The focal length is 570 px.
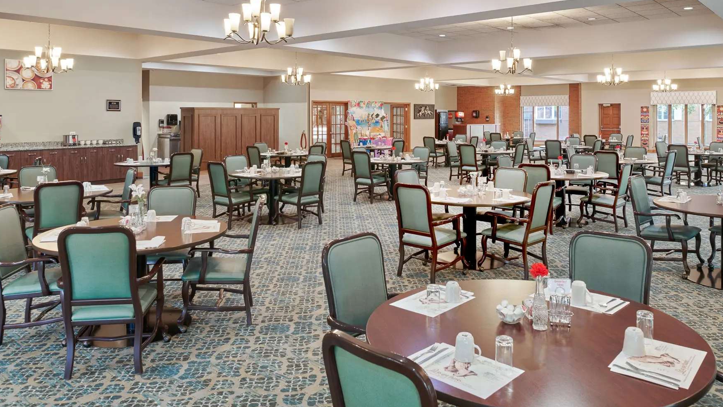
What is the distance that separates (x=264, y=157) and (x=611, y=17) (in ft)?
25.3

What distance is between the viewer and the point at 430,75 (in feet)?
61.7

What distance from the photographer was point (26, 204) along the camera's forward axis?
5966mm

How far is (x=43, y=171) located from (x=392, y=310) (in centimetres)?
619

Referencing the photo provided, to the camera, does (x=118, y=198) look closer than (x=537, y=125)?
Yes

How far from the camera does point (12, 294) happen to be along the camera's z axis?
148 inches

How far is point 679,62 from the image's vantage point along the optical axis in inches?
528

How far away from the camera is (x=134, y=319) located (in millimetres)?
3398

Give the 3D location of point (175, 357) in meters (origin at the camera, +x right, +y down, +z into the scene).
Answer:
(-1.20, 1.00, 3.71)

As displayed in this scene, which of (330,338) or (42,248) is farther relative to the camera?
(42,248)

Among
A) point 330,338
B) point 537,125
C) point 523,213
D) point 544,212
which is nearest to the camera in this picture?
point 330,338

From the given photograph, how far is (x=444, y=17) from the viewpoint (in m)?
7.27

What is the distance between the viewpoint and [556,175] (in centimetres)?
782

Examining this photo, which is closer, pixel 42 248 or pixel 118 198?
pixel 42 248

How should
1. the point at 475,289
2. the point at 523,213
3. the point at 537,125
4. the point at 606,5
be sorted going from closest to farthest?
1. the point at 475,289
2. the point at 523,213
3. the point at 606,5
4. the point at 537,125

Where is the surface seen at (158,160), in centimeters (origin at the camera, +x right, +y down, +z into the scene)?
(-374, -79, 1061)

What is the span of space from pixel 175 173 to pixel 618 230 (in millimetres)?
6930

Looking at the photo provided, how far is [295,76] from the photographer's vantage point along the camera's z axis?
13.7 metres

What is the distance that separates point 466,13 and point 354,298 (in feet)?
17.0

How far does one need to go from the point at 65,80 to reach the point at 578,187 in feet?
34.7

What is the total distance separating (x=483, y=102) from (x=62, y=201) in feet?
70.1

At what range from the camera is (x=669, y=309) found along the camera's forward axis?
177 inches

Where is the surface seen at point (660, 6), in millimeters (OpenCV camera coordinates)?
(4630, -3045, 8738)
